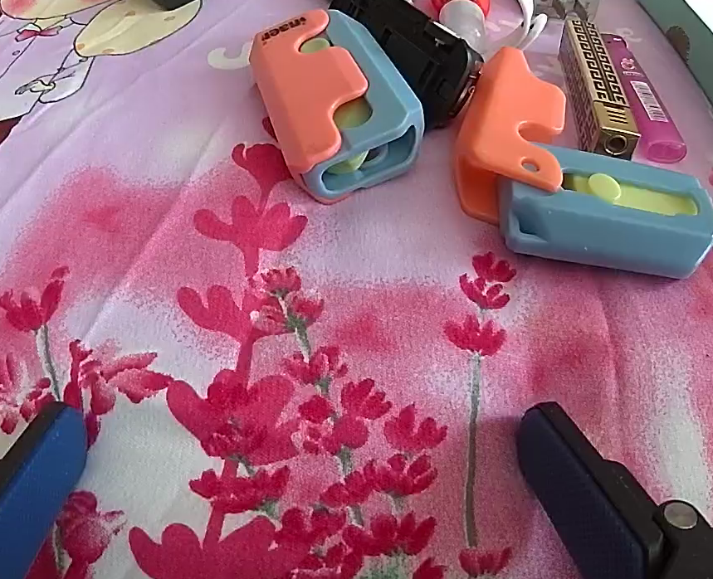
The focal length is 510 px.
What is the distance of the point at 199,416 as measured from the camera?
105mm

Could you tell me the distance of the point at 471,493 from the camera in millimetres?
100

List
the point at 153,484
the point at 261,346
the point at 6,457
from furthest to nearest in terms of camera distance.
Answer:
1. the point at 261,346
2. the point at 153,484
3. the point at 6,457

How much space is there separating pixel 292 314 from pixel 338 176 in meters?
0.043

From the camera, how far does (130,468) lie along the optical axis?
0.318 feet

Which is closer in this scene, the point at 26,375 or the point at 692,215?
the point at 26,375

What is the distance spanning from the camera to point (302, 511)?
0.096 metres

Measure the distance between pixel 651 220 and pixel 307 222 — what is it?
0.097m

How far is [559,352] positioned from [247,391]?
76 mm

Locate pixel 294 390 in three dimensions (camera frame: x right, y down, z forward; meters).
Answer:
(-0.013, 0.022, 0.111)

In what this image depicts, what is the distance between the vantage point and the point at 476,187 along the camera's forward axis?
0.453ft

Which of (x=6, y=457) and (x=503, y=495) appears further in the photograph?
(x=503, y=495)

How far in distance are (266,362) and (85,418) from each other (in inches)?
1.76

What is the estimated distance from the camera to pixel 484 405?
11.2 cm

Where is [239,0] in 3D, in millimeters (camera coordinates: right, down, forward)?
(-53, -137, 210)

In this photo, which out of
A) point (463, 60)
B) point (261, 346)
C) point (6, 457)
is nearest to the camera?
point (6, 457)

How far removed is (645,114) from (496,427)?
140 millimetres

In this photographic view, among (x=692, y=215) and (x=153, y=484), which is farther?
(x=692, y=215)

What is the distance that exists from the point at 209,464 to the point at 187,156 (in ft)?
0.312

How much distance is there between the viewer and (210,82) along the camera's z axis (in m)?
0.171

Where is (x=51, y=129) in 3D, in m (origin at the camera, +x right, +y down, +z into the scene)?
(-0.109, -0.058, 0.154)

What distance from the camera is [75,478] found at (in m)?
0.091

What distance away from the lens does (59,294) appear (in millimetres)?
119
